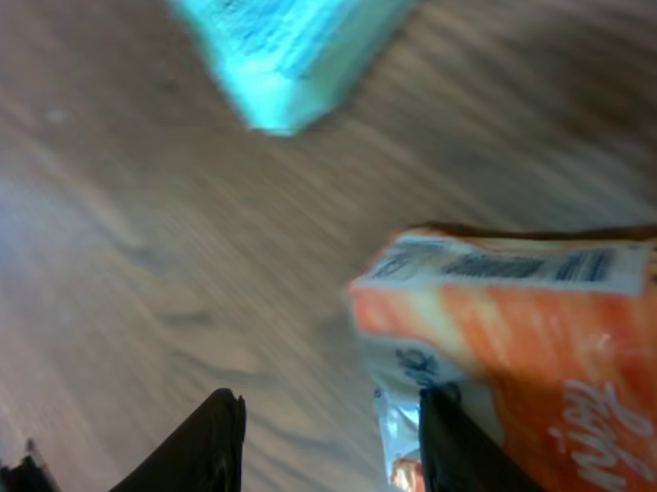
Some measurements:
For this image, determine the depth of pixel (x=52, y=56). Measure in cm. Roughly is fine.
20 cm.
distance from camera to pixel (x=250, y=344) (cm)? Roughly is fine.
15 cm.
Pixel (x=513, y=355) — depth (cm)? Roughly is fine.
7 cm.
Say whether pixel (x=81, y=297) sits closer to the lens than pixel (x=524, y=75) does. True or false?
False.
